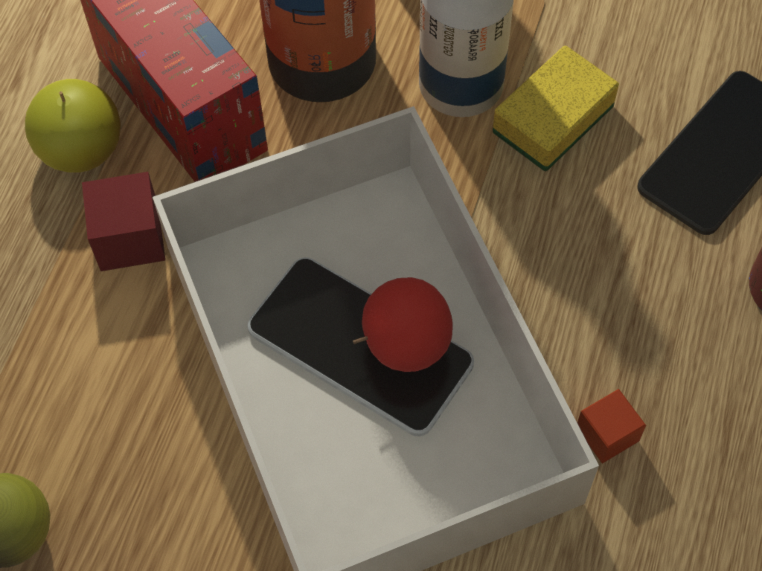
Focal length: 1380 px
d(the phone at x=325, y=348, the box at x=181, y=80): 21.8 cm.
range the block at x=123, y=221 to the sponge at x=555, y=108: 33.7 cm.
the box at x=181, y=80 distance to camera: 98.7 cm.
distance between the spot at x=396, y=567 and the spot at x=652, y=70: 46.8 cm.
